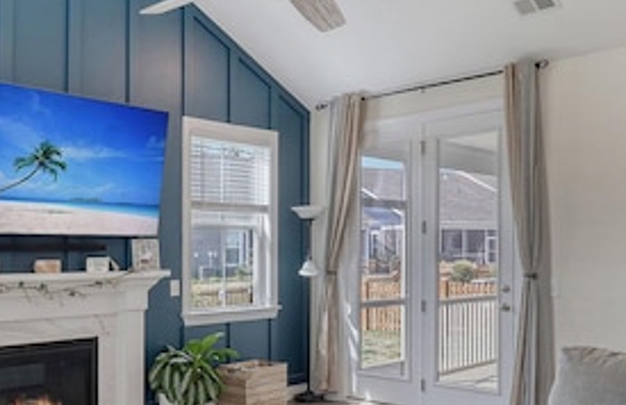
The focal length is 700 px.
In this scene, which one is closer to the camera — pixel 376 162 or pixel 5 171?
pixel 5 171

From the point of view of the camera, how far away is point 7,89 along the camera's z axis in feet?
14.6

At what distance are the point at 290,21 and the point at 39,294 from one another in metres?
2.85

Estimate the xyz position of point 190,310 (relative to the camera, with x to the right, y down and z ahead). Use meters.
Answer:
(-1.03, 0.91, 5.75)

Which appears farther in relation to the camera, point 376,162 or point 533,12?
point 376,162

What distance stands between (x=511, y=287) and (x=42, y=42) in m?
3.88

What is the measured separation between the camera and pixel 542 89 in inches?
214

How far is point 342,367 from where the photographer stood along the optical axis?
21.1 feet

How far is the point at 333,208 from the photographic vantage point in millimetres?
6427

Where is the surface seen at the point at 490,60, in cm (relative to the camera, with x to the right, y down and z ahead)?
(135, -107, 557)

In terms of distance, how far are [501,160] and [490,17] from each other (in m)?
1.12

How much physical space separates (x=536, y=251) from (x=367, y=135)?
6.38 feet

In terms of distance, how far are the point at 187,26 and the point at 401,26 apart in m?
1.73

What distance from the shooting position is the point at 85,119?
190 inches

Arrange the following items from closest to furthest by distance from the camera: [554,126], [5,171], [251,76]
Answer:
[5,171] → [554,126] → [251,76]

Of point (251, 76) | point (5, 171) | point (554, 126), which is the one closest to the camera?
point (5, 171)

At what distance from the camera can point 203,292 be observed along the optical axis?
233 inches

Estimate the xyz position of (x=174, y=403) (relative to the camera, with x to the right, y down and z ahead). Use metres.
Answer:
(-1.06, 1.55, 5.20)

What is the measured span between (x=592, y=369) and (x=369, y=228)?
11.3 ft

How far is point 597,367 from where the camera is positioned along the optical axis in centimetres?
308

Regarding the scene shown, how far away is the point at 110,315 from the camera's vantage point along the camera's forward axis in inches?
198

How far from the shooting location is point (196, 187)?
5918 mm

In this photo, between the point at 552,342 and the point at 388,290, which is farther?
the point at 388,290
